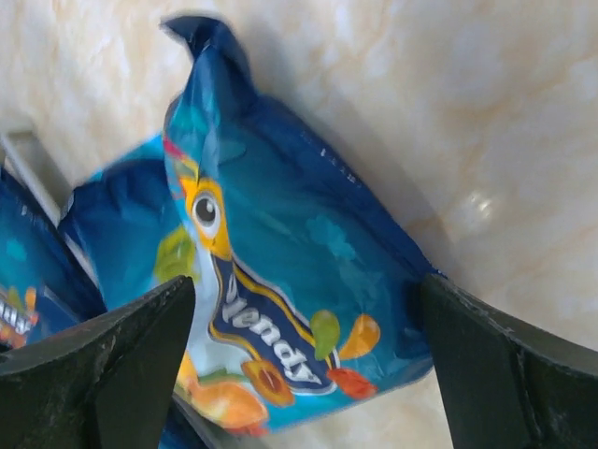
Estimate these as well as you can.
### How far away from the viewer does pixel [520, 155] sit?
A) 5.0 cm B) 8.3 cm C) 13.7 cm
C

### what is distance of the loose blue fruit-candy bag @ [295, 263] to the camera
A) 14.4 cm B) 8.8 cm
A

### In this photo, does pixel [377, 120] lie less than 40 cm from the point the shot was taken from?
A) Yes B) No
A

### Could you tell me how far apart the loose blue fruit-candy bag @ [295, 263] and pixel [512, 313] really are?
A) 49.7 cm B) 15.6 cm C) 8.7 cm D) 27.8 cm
C

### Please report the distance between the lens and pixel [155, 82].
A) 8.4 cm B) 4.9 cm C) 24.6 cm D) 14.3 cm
C

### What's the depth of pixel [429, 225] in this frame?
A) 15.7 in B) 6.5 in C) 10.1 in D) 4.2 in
B

